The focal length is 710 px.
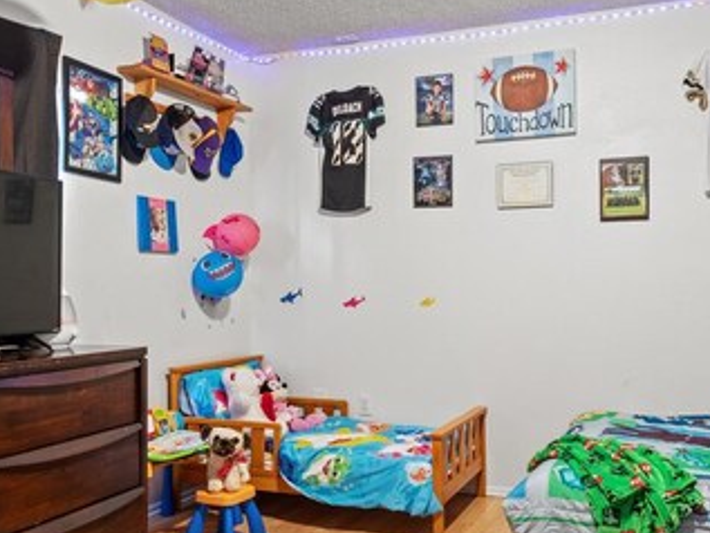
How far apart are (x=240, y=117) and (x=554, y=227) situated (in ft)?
6.89

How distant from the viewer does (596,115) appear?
3838mm

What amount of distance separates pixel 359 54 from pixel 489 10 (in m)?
0.91

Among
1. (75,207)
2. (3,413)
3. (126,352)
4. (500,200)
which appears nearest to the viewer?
(3,413)

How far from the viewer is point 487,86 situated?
4.10 metres

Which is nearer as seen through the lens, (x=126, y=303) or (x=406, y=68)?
(x=126, y=303)

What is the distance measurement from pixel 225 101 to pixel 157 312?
1289mm

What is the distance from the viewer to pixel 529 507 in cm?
235

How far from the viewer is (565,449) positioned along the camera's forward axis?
2.52 meters

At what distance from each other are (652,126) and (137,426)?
2.94 meters

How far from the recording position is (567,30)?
3.94 meters

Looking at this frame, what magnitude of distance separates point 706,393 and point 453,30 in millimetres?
2474

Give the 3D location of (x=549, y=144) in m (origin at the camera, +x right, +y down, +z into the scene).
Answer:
(1.10, -0.68, 3.94)

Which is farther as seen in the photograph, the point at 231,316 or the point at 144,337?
the point at 231,316

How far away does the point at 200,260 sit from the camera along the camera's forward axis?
4166 mm

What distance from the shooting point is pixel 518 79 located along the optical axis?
4022 millimetres

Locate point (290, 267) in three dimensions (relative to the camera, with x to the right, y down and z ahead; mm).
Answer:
(-400, 17, 4601)

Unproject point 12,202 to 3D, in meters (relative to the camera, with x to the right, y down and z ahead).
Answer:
(-1.23, -0.22, 2.73)

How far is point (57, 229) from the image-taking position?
2906 mm

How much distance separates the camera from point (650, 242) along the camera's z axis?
3673 mm

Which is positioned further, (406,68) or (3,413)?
(406,68)

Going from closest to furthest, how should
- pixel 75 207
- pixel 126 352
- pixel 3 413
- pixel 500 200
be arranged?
pixel 3 413 < pixel 126 352 < pixel 75 207 < pixel 500 200

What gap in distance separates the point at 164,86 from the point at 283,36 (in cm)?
83
